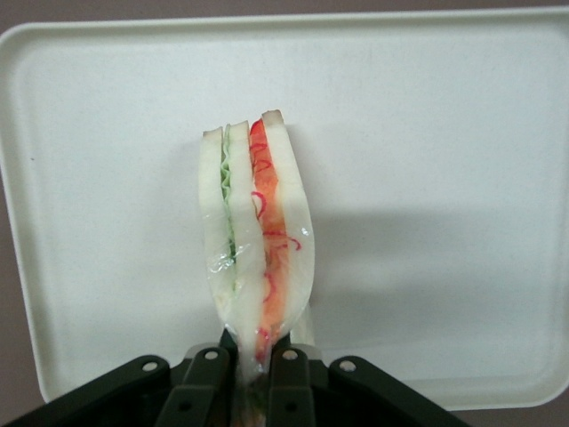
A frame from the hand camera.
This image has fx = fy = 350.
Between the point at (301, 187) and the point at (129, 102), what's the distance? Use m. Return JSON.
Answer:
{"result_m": 0.132}
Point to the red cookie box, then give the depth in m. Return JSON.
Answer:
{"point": null, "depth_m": null}
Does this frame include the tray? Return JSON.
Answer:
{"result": true}
